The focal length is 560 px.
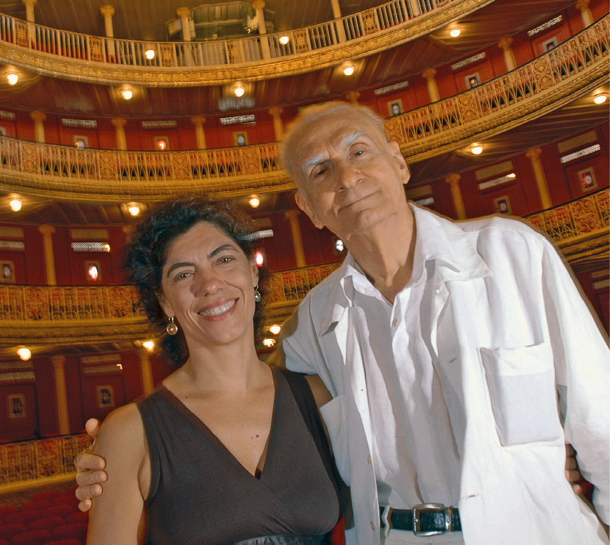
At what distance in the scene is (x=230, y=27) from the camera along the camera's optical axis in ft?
51.0

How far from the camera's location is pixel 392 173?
2.17 meters

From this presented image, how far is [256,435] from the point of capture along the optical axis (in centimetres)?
199

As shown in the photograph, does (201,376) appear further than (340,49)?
No

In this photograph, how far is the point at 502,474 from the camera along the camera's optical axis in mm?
1689

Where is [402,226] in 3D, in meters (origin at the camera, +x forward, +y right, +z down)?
(2.09, 0.36, -0.17)

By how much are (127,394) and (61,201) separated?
479 cm

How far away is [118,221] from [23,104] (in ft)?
11.5

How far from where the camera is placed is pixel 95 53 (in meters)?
13.6

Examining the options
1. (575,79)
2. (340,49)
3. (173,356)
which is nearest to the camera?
(173,356)

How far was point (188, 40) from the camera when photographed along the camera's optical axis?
47.2 feet

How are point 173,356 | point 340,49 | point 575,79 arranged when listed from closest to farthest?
point 173,356, point 575,79, point 340,49

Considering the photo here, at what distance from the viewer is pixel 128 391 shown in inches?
535

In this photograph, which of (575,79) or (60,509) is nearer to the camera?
(60,509)

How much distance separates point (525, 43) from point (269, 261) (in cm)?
814

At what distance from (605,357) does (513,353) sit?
1.02 feet

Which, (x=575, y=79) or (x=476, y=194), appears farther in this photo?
(x=476, y=194)

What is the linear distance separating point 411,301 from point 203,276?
2.51 ft

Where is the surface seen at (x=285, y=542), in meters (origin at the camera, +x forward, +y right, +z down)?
(1.82, -0.06, 0.88)

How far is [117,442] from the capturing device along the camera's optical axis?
1820mm

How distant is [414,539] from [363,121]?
1534 millimetres

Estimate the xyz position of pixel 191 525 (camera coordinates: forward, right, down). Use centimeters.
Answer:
(177, -36, 80)

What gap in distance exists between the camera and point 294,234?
1470 cm
